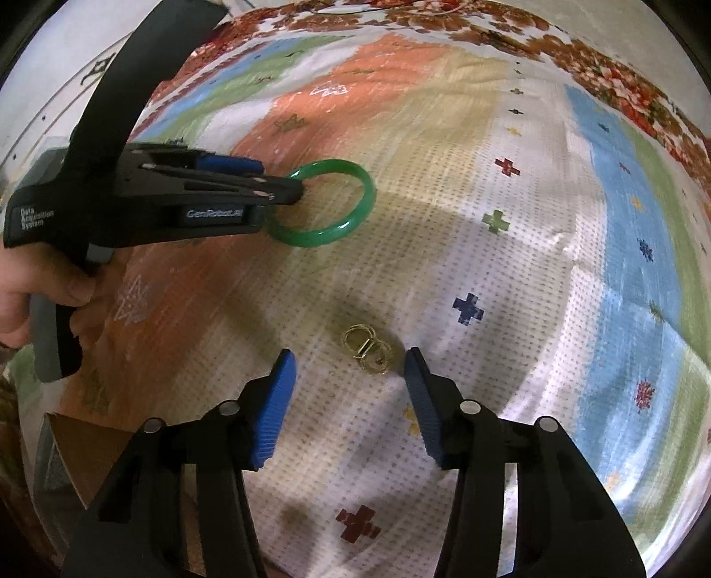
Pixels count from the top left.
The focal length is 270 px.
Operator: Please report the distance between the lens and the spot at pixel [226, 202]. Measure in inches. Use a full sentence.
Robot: The distance from the camera to the spot at pixel [226, 202] is 3.8 inches.
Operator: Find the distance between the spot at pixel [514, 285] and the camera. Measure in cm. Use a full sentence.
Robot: The spot at pixel [514, 285] is at a depth of 12.6 centimetres.
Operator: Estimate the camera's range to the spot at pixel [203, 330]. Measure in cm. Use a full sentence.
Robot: Looking through the camera, the spot at pixel [203, 330] is about 13.8 centimetres away.
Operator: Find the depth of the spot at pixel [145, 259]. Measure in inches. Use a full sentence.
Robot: Relative to the camera, the spot at pixel [145, 259] sits at a depth of 6.4 inches.
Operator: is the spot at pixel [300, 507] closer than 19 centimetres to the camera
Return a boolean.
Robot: true
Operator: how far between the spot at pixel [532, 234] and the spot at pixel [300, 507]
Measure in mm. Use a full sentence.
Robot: The segment joining the spot at pixel [532, 234] and the spot at pixel [300, 507] has a length of 192 millimetres.
